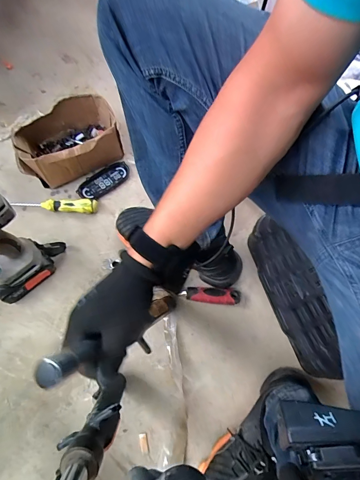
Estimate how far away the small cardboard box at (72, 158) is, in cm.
70.8
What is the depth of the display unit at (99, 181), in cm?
72.5
